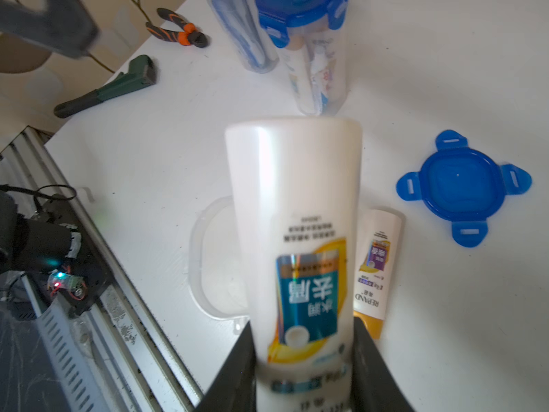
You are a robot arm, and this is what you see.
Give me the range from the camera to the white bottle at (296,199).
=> Around 6.8 centimeters.
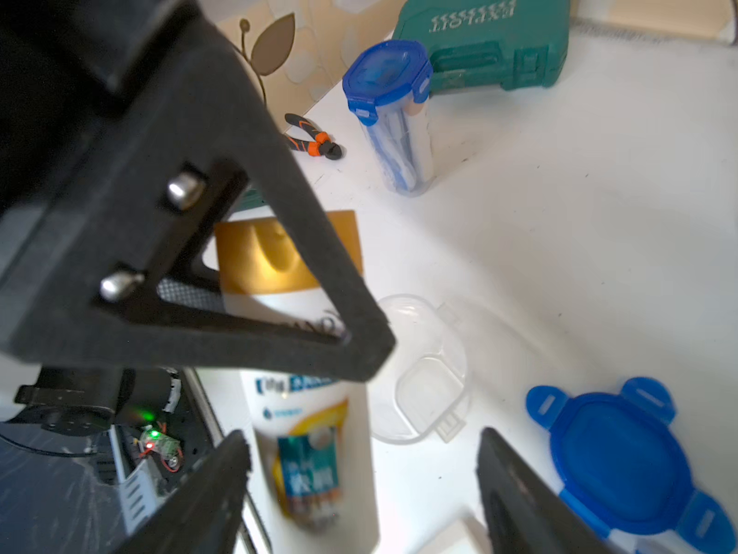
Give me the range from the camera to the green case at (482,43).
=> Around 41.8 centimeters.
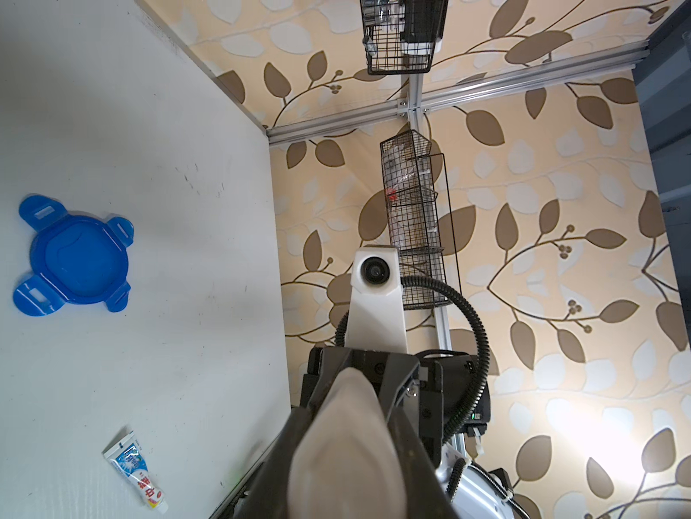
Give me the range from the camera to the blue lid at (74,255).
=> Around 28.9 centimeters.
